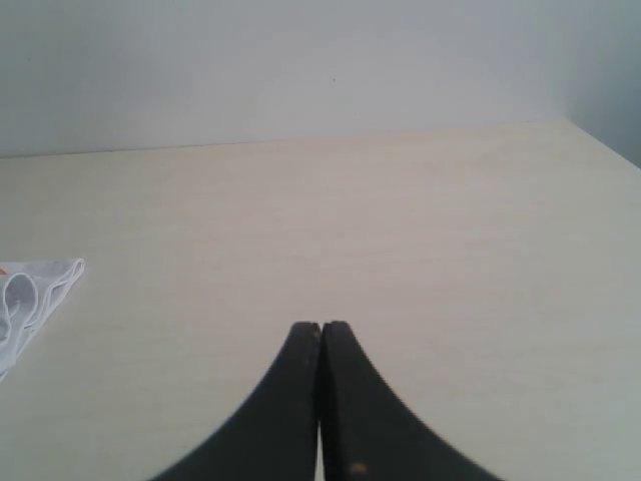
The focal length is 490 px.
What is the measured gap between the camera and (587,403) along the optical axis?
1.042 feet

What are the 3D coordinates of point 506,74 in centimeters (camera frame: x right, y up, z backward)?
(24.2, 18.9, -64.3)

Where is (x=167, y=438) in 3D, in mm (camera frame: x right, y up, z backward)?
(-91, -131, -301)

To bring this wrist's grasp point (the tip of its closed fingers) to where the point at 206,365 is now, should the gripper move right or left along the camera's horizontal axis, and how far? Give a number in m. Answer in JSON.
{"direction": "left", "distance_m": 0.078}

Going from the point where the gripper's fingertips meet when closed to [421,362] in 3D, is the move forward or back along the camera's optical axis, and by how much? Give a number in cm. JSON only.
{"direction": "forward", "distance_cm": 22.6}

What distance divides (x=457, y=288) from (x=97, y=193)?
39.8 cm

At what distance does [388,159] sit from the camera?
615 millimetres

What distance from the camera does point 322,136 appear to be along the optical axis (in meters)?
0.67

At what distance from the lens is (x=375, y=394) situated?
84 millimetres

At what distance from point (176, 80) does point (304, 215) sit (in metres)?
0.25

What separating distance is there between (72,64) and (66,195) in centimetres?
16.0

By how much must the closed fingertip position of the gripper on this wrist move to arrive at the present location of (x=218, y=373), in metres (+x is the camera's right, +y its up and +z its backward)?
(-0.068, -0.073, -0.220)

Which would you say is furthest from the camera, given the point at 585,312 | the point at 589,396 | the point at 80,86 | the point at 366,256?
the point at 80,86

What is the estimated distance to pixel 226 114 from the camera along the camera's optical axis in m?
0.64

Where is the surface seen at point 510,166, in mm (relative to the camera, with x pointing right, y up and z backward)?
(228, 65, -591)

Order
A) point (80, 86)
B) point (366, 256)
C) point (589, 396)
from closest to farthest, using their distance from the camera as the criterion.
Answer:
point (589, 396)
point (366, 256)
point (80, 86)

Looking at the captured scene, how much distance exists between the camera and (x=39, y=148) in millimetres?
645

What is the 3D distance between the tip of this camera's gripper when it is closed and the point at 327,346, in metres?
0.02

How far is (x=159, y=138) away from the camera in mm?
652

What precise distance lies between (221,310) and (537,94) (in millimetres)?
517

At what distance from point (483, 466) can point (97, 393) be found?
24.5 cm

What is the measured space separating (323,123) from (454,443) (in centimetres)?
45.6

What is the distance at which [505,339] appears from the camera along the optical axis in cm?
36.3

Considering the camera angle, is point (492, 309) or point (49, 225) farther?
point (49, 225)

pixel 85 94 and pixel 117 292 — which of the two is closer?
pixel 117 292

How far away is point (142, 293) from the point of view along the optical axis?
1.352ft
